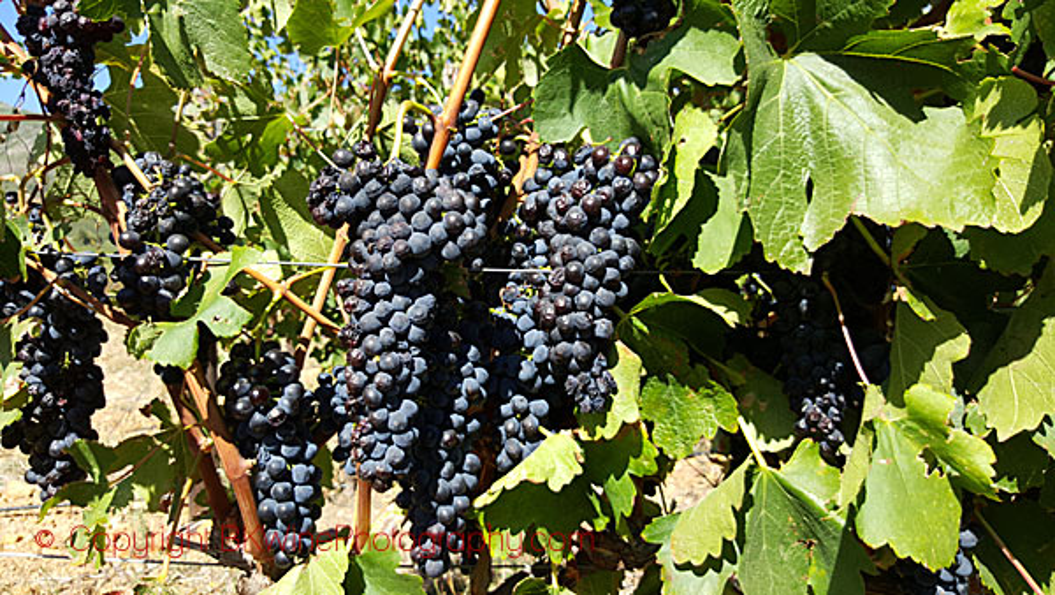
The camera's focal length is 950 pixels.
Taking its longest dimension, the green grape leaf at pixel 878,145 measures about 0.17m.
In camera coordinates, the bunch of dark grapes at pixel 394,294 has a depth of 0.52m.
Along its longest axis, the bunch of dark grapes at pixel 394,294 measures 0.18m.
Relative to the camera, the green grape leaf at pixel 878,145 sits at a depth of 0.53m.
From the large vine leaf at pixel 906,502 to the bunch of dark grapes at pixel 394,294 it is 0.32m.
